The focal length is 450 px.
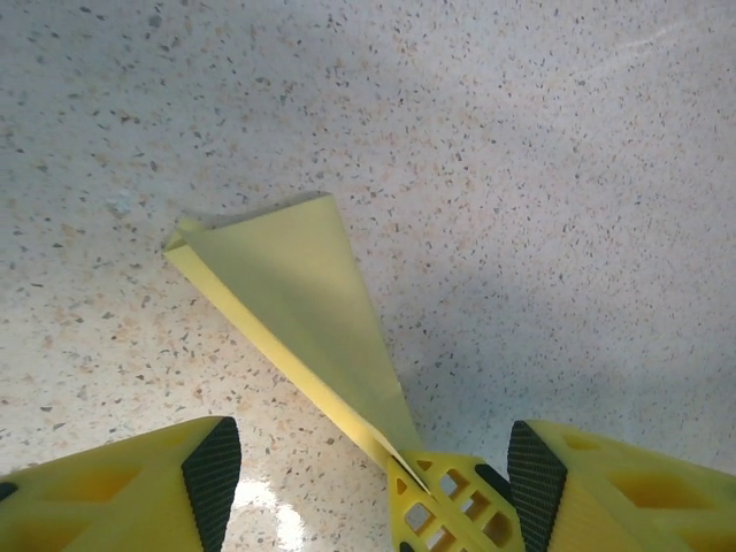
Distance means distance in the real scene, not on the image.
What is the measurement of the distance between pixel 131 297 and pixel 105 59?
8.7 cm

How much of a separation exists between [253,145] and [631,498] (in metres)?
0.174

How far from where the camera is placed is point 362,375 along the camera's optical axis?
0.222 metres

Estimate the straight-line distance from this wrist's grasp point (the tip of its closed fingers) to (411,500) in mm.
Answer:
108

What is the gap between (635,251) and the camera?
13.21 inches

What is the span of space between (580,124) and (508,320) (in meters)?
0.141

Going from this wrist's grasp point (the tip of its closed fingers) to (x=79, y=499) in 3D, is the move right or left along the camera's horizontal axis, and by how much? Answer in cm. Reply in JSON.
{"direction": "left", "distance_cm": 4.4}

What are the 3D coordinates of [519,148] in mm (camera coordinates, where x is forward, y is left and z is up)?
(268, -91, 76)

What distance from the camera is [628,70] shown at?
1.047 ft

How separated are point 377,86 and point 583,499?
200mm

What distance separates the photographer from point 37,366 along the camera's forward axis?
0.155 meters

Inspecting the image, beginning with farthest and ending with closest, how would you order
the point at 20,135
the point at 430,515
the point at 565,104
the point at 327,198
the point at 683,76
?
the point at 683,76 > the point at 565,104 > the point at 327,198 > the point at 430,515 > the point at 20,135

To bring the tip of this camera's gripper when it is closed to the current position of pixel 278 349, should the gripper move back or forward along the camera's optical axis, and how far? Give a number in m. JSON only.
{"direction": "forward", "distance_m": 0.105}

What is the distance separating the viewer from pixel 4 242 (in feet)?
0.489

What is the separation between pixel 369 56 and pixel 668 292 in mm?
310

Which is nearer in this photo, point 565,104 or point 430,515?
point 430,515

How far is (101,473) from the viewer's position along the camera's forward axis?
0.069 m

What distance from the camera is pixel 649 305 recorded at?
0.349m

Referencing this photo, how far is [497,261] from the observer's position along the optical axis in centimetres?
26.4

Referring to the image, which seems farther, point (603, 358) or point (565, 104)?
point (603, 358)

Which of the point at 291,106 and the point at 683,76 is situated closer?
the point at 291,106

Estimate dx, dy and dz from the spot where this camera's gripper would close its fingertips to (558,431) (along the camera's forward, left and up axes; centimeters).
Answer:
(-1.2, -3.3, 0.6)

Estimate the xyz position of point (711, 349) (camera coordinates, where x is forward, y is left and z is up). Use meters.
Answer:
(0.405, -0.314, -0.067)

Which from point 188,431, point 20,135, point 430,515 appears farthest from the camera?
point 430,515

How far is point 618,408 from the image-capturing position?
336mm

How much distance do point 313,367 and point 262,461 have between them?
0.047 metres

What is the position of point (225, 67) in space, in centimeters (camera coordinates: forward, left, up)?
(18.2, 5.8, 8.5)
